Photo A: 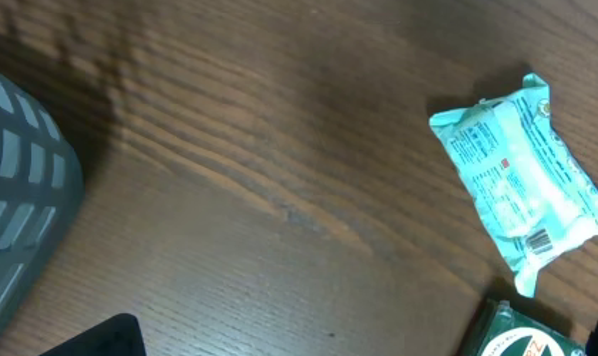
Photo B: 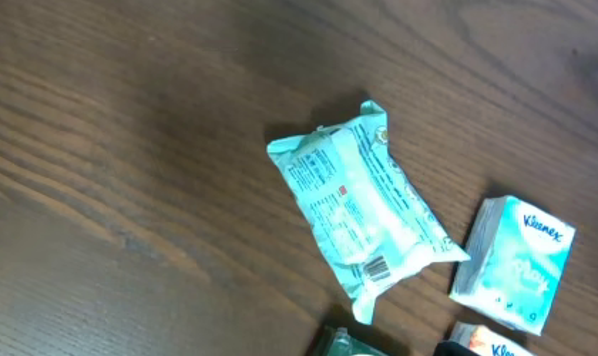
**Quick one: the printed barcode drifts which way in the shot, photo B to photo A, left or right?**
right

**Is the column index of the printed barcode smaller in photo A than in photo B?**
no

